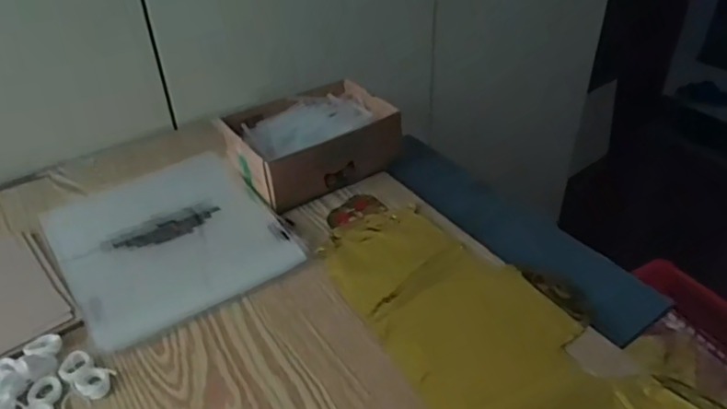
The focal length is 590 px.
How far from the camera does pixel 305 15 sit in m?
1.03

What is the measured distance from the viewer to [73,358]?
0.51 m

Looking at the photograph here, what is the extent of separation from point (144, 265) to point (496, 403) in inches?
14.31

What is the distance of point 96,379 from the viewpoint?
494mm

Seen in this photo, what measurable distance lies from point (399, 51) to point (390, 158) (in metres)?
0.39

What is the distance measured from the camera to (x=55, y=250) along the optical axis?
0.61 metres

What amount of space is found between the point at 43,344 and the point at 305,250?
25.0 cm

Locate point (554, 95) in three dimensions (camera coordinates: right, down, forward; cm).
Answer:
(45.3, -25.9, 141.0)

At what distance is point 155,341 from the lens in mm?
532

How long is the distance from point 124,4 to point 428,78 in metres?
0.54

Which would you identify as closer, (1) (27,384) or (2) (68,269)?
(1) (27,384)

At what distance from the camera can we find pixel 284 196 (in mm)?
671

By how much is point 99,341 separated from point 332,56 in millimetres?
677

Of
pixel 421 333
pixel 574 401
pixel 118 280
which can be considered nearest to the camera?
pixel 574 401

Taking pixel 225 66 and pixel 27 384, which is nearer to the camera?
pixel 27 384

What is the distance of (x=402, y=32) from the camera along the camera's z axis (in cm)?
102.4

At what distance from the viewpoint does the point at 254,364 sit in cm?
51.2

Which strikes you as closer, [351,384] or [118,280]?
[351,384]

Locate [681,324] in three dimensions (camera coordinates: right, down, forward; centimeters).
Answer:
(52.7, 19.9, 98.3)

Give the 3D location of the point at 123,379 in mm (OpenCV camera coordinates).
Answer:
(-202, 147, 500)

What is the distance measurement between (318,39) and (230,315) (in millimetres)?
632

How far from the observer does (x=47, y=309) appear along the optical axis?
0.56m

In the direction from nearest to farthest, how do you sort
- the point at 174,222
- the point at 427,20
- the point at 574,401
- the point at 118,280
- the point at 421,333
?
the point at 574,401 < the point at 421,333 < the point at 118,280 < the point at 174,222 < the point at 427,20
